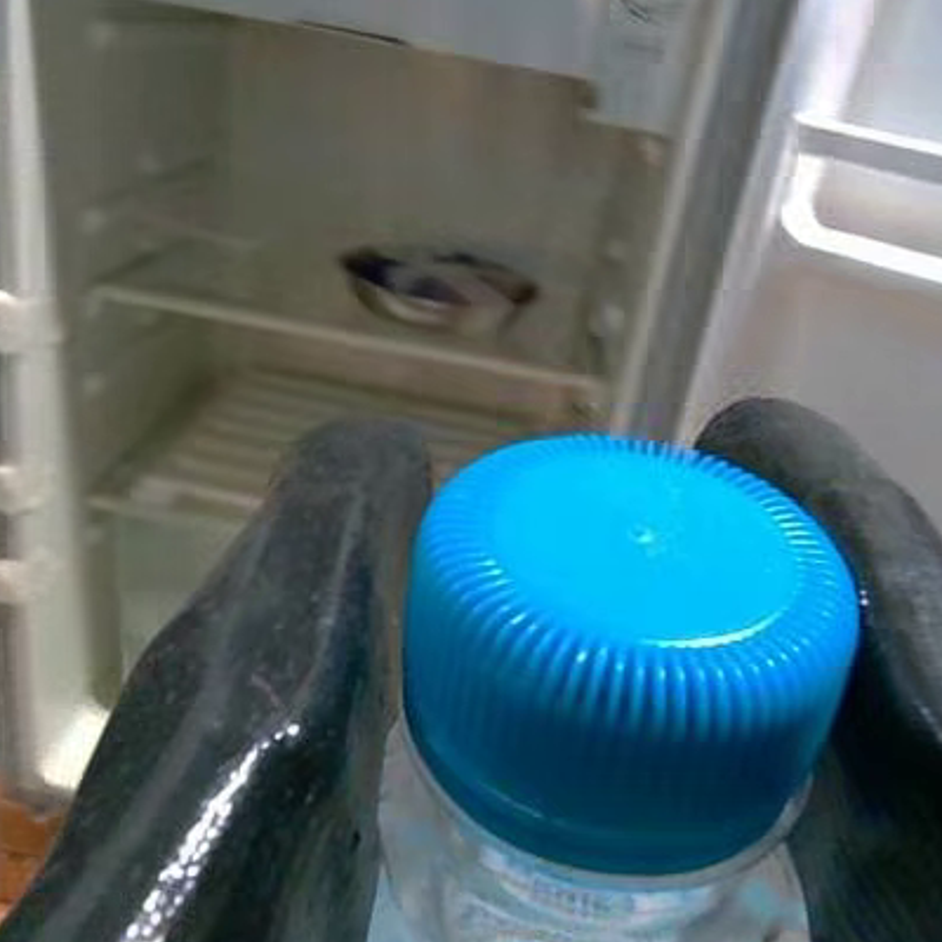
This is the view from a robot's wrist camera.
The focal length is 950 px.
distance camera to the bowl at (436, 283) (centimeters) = 77.5
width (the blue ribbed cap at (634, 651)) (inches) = 1.2
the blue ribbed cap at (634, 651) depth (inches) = 2.3
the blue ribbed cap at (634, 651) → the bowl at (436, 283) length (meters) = 0.725
